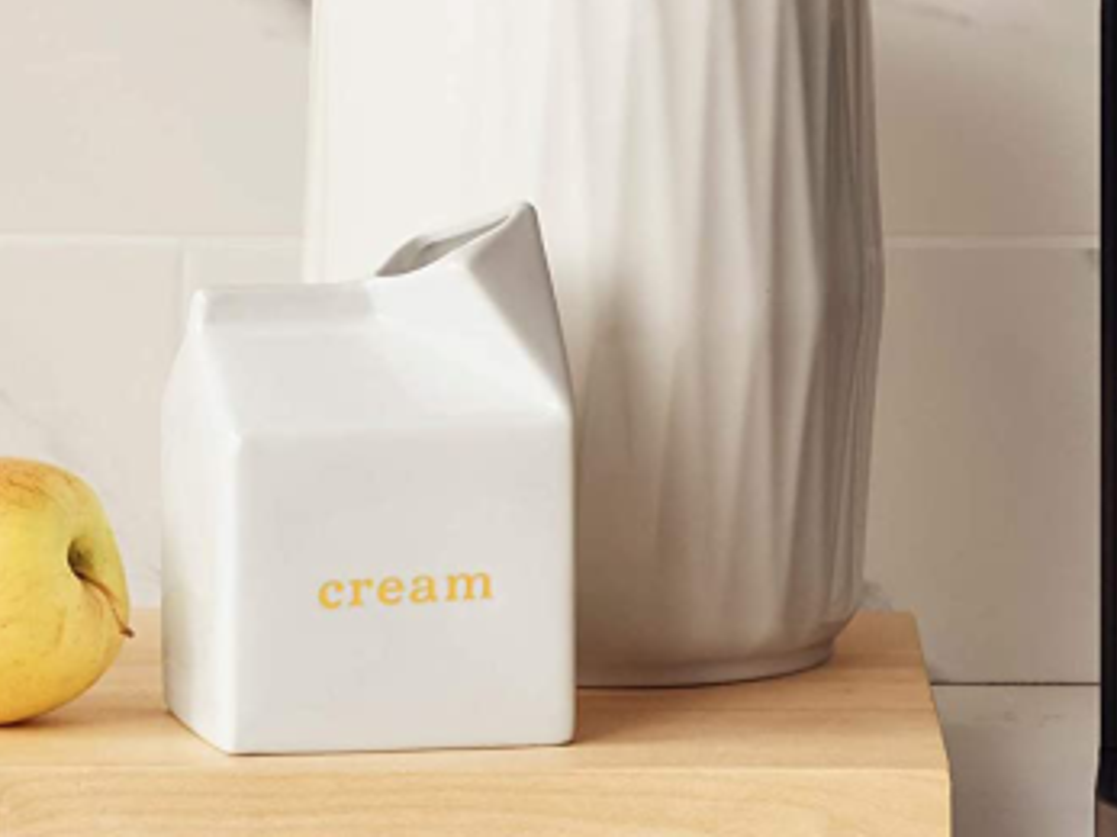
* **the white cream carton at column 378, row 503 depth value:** 93.1 centimeters
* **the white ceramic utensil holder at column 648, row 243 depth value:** 98.3 centimeters
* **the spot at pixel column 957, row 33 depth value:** 112.8 centimeters
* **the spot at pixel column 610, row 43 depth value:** 97.5 centimeters
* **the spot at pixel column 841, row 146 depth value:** 101.1 centimeters
